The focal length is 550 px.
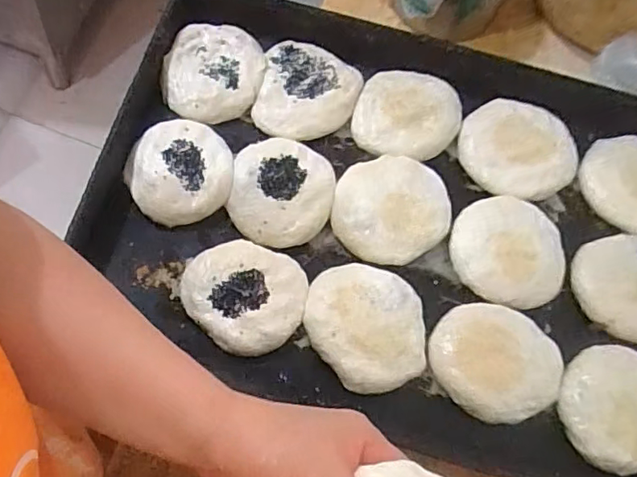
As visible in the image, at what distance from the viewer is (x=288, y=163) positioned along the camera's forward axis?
569 millimetres

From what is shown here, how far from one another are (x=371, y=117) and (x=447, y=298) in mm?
210

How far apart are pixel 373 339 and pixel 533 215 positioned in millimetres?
225

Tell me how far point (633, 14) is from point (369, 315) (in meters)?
0.451

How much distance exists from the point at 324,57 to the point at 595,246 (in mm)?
346

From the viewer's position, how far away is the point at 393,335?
0.505 meters

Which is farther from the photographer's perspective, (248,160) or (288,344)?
(248,160)

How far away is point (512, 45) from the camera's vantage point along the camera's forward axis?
771 millimetres

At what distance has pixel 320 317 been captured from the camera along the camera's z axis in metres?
0.506

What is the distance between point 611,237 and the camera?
0.621 metres

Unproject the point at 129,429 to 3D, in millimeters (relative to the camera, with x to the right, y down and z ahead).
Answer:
(-107, 108, 289)

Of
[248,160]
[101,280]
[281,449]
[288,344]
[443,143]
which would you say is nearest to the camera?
[281,449]

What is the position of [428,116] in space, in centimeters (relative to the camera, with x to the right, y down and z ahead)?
(11.2, -13.0, 63.1)

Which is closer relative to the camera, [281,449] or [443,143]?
[281,449]

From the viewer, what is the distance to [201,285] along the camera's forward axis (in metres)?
0.486

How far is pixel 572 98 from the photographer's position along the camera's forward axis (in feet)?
2.192

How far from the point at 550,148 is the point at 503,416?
0.975ft

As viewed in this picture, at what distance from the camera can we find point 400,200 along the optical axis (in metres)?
0.569

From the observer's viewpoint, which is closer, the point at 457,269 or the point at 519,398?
the point at 519,398

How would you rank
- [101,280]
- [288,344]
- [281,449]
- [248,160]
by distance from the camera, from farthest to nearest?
[248,160], [288,344], [101,280], [281,449]

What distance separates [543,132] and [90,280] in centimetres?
52.1

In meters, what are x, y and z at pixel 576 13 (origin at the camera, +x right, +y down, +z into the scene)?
(0.285, -0.257, 0.712)

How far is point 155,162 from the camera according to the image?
0.529 meters
